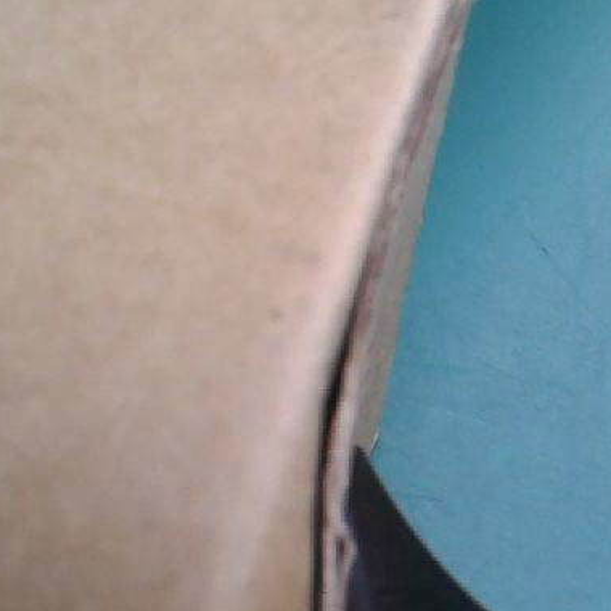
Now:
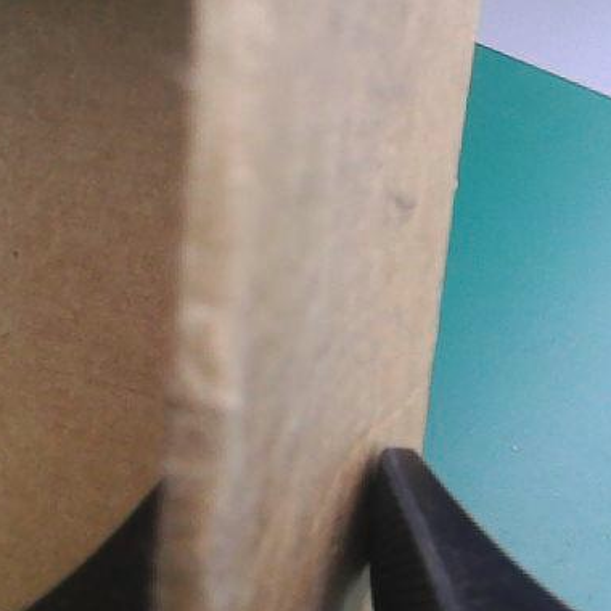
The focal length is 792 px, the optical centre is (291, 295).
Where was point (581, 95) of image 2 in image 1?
out of view
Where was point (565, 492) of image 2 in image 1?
out of view
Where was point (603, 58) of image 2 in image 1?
out of view
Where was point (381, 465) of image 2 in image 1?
on the gripper
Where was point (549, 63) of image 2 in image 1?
out of view
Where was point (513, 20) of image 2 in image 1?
out of view
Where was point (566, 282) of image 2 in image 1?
out of view
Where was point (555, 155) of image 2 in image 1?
out of view
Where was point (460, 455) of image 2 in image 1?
[598, 138]
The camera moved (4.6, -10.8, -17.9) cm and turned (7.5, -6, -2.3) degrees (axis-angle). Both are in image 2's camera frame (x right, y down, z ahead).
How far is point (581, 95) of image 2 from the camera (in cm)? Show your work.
In image 1: out of view, so can't triangulate
Estimated depth ≈ 60.1 cm
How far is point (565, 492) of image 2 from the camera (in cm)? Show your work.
In image 1: out of view, so can't triangulate
Estimated depth ≈ 44.4 cm
